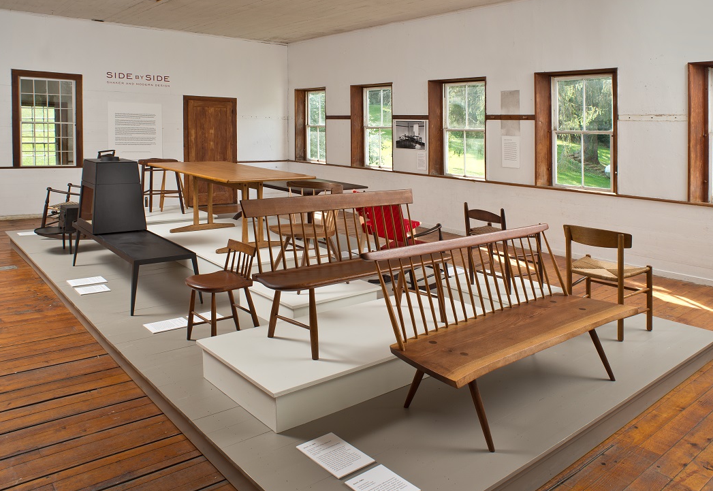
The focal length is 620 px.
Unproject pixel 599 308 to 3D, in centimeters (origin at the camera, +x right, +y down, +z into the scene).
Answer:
(140, 36, 359)

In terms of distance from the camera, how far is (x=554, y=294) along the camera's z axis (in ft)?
12.8

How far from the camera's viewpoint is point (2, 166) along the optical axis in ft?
31.5

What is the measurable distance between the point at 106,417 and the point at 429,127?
22.7 feet

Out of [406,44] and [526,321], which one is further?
[406,44]

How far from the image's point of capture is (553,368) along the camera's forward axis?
378 centimetres

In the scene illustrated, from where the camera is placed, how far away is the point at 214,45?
1146 centimetres

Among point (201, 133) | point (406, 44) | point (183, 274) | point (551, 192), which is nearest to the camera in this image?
point (183, 274)

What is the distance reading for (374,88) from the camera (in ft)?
34.7

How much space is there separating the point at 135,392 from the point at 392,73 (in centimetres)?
737

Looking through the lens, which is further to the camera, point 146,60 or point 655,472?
point 146,60

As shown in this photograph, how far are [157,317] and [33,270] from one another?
2.68 metres

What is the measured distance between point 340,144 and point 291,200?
749 centimetres

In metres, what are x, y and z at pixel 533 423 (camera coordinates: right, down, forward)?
(0.87, 0.87, 3.05)

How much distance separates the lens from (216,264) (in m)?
5.59

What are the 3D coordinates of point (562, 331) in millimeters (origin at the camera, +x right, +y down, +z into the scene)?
(1062, 445, 3209)

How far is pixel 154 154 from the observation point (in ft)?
36.2

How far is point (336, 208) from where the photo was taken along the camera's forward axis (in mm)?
4159

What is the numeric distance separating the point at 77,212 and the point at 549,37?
5976mm

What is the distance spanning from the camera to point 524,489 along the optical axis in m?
2.71

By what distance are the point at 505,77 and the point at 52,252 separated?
5.94 meters

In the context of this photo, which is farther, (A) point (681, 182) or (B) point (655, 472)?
(A) point (681, 182)

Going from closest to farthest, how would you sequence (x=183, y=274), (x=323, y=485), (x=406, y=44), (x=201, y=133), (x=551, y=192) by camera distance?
(x=323, y=485) → (x=183, y=274) → (x=551, y=192) → (x=406, y=44) → (x=201, y=133)
